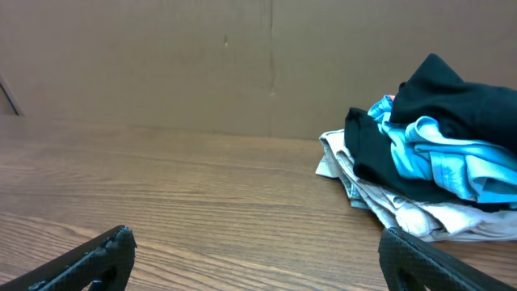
| required lateral move for the black cloth at (472, 107) | Right. |
